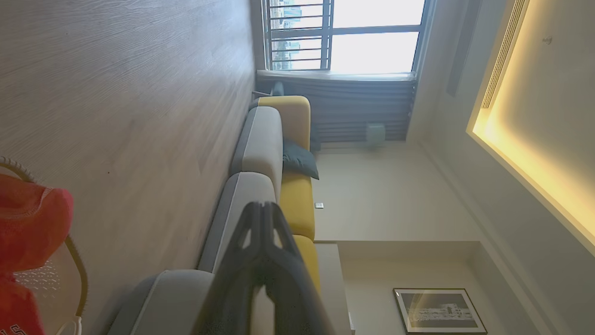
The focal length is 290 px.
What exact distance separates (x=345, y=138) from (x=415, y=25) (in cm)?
171.0

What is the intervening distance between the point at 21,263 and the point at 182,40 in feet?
3.851

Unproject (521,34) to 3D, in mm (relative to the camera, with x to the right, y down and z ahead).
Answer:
(2339, -1393, 3204)

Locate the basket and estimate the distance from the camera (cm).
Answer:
[78,285], 43.6 cm

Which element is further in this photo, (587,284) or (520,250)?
(520,250)

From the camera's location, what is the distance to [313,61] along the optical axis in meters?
4.068

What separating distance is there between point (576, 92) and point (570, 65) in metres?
0.263

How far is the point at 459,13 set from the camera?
11.774ft

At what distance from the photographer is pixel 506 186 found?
3027 mm

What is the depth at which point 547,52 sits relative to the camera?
2922 millimetres

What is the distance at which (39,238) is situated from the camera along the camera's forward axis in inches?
14.70

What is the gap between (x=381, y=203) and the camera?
323.0 cm

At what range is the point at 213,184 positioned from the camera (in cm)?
173.5

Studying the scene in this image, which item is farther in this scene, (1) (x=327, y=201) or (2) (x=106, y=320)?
(1) (x=327, y=201)

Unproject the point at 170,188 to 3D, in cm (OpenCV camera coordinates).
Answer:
(-51.4, 8.4, 112.8)

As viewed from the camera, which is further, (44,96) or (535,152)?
(535,152)

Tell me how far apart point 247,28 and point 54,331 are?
10.715 feet

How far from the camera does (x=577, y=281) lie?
2282 millimetres
